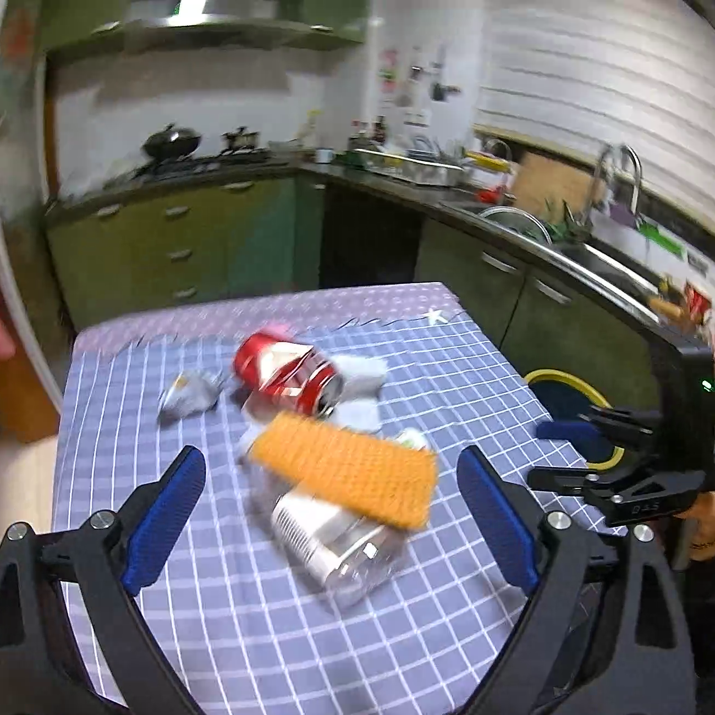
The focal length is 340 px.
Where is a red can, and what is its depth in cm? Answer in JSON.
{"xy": [292, 373], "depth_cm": 33.6}
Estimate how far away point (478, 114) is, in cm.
120.9
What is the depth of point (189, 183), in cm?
131.7
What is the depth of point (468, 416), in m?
0.385
